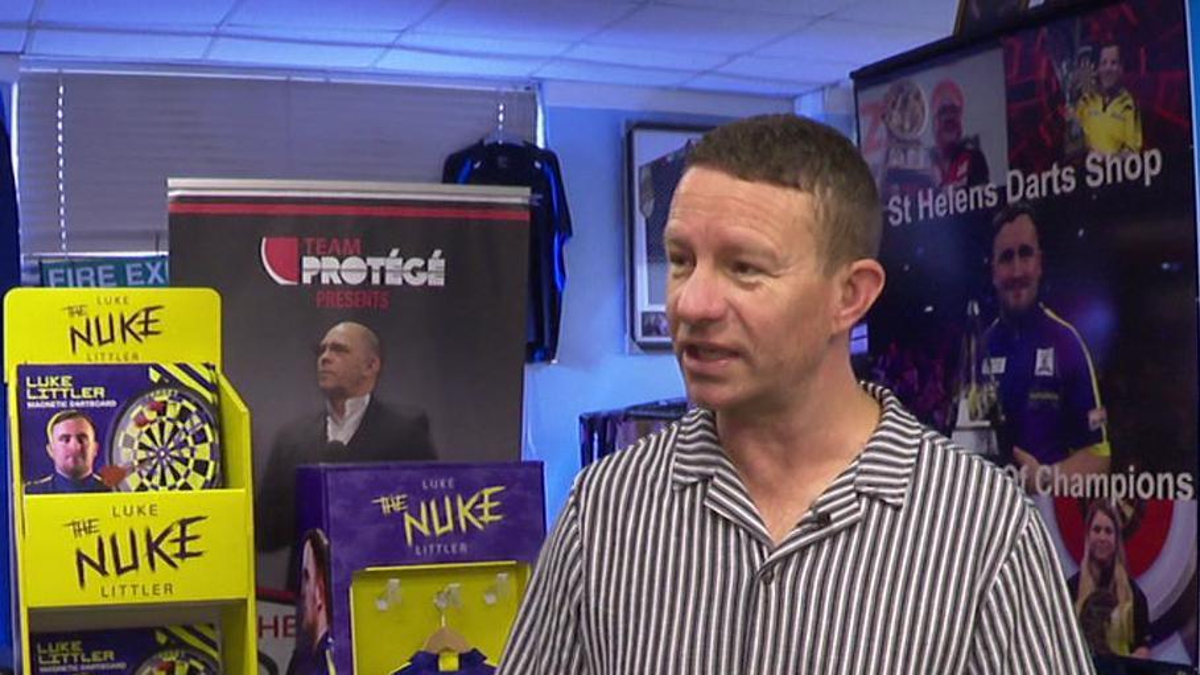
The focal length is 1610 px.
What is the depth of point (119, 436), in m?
2.887
